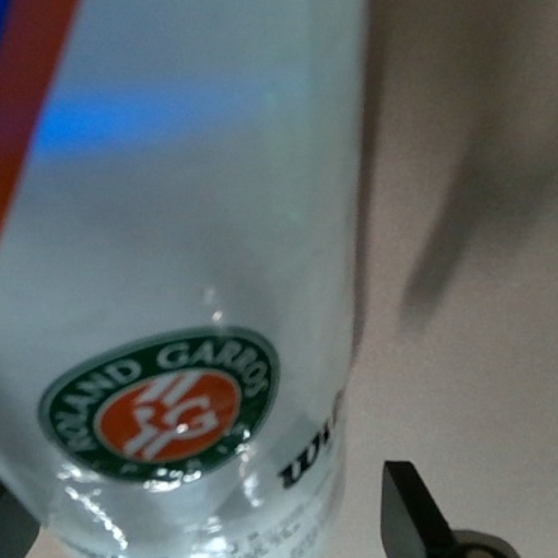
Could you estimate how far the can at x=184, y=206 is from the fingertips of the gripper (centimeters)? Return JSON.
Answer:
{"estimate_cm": 13.5}
